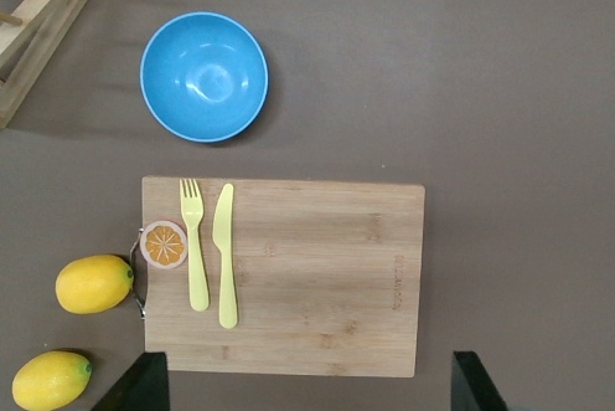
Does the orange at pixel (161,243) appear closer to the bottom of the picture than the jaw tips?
Nope
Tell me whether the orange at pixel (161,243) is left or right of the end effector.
Left
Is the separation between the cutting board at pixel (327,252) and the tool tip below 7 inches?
Nope
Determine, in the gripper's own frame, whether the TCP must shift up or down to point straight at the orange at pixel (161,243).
Down
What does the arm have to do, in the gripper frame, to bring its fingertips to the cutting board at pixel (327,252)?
0.6 centimeters left, 5.8 centimeters down and 40.1 centimeters forward
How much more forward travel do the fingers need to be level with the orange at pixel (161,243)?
39.6 centimeters
